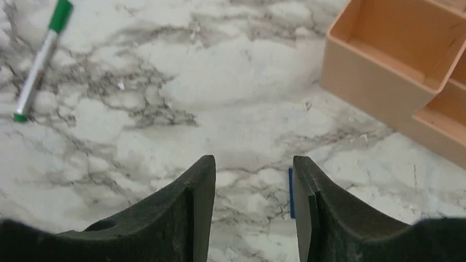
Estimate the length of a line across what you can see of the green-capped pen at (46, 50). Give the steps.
Actual size: about 13.7 cm
Endpoints: (17, 122), (67, 0)
Apparent size = sqrt((67 - 17)^2 + (122 - 0)^2) = 132 px
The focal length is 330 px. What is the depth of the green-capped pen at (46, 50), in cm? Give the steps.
Depth = focal length * actual size / apparent size = 330 * 13.7 / 132 = 34.2 cm
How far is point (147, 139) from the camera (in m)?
0.31
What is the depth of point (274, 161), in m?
0.29
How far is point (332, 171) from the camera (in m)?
0.28
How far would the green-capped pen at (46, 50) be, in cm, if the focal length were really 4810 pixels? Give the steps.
Depth = focal length * actual size / apparent size = 4810 * 13.7 / 132 = 499.2 cm
